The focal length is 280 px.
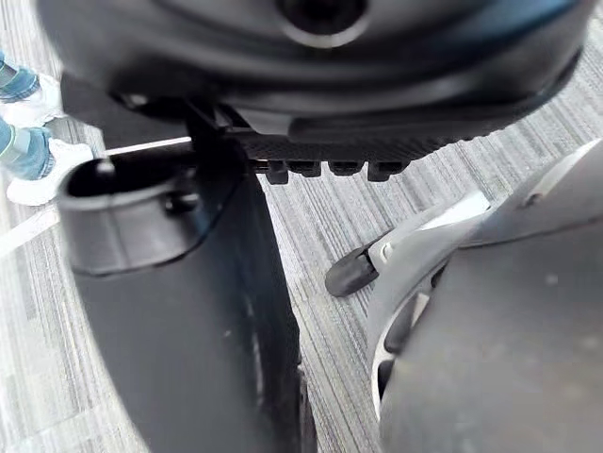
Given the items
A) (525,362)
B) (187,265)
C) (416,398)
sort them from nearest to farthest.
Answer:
(187,265) < (525,362) < (416,398)

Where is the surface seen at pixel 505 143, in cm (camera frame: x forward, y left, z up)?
(51.8, -36.1, 15.9)

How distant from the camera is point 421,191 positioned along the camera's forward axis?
1.757 feet

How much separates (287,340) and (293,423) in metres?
0.020

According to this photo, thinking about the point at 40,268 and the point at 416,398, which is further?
the point at 40,268

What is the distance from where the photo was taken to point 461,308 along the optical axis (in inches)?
3.70

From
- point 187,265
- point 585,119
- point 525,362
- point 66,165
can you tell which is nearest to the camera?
point 187,265

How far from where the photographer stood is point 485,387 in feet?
0.257

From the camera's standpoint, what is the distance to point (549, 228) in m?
0.081

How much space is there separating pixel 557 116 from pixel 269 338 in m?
0.680

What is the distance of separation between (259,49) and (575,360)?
9.1 cm

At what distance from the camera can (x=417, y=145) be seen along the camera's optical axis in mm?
70

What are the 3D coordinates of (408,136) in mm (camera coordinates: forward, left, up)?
(63, -23, 21)

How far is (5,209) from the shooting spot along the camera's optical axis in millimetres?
723

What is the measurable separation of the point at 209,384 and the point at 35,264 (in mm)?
907

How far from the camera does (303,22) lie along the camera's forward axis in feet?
0.130

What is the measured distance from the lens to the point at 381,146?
72mm

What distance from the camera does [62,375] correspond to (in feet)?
2.072

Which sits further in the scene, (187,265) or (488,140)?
(488,140)

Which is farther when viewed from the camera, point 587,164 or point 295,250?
point 295,250

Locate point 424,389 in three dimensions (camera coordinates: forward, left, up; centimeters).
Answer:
(9.7, -4.0, -5.4)

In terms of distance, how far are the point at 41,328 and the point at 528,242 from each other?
0.926 metres

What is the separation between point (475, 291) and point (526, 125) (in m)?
0.585
